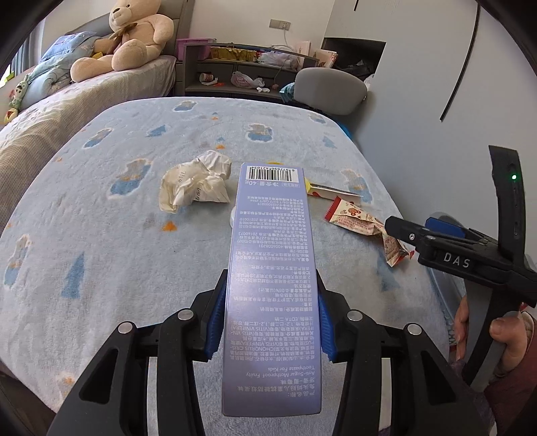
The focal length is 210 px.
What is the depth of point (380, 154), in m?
0.751
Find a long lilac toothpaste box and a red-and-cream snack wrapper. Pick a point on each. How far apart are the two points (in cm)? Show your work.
Long lilac toothpaste box: at (271, 330), depth ≈ 8.0 cm
Red-and-cream snack wrapper: at (344, 214), depth ≈ 24.2 cm
Gap in the image plane ≈ 11.0 cm
Depth gap = 24.2 - 8.0 = 16.2 cm
Total distance = √(gap in the image plane² + depth gap²) = √(11.0² + 16.2²) = 19.6 cm
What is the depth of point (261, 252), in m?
0.101
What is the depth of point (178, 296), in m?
0.155
